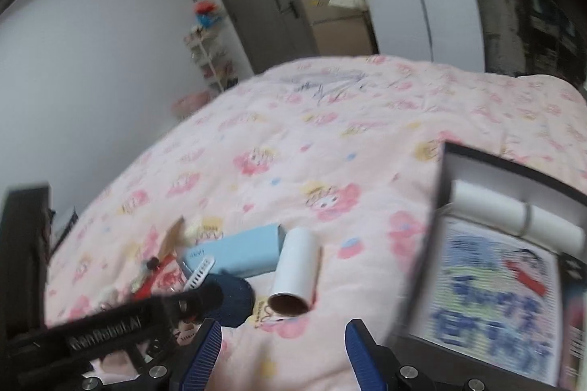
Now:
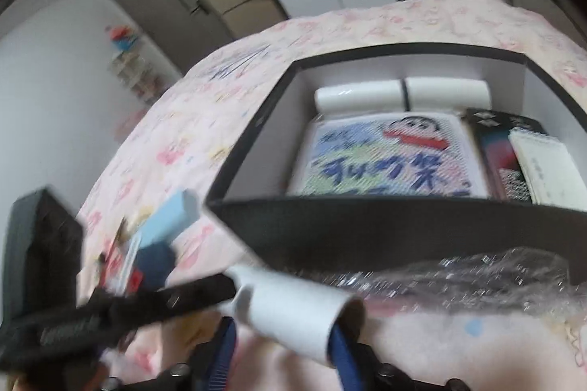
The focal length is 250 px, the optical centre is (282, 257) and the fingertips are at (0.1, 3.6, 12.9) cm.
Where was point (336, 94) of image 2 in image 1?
[472, 195]
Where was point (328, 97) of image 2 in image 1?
[465, 196]
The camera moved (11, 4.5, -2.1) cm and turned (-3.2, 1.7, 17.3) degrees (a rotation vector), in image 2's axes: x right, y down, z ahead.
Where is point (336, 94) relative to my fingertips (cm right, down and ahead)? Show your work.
Same point in image 1: (472, 195)
Lens distortion: too large to triangulate
Depth ≈ 22.9 cm
Right of the camera ≈ 5.9 cm
Down from the camera ≈ -18.1 cm
From the fingertips = (right, down, depth) - fingertips = (5.9, -18.1, 22.9) - (0.1, 3.6, 12.9) = (5.8, -21.7, 10.0) cm
Between the fingers? no
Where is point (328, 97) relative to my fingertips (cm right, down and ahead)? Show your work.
Same point in image 1: (465, 196)
Lens distortion: too large to triangulate
Depth ≈ 23.3 cm
Right of the camera ≈ 5.1 cm
Down from the camera ≈ -17.8 cm
From the fingertips = (right, down, depth) - fingertips = (5.1, -17.8, 23.3) - (0.1, 3.6, 12.9) = (5.0, -21.4, 10.4) cm
Between the fingers? no
